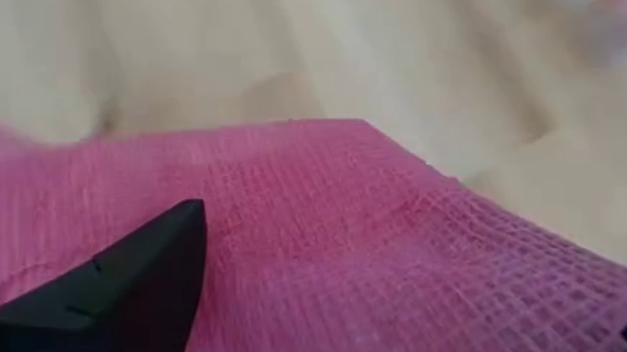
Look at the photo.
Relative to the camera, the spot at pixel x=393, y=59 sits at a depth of 28.3 cm.
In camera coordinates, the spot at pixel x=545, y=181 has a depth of 25.7 cm.
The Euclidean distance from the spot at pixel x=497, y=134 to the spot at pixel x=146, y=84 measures 21.8 cm.
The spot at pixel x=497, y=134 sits 26.4 cm from the camera.
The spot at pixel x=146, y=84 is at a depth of 29.9 cm.
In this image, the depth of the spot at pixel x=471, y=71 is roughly 27.4 cm.
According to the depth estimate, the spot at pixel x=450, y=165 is 26.1 cm from the camera.
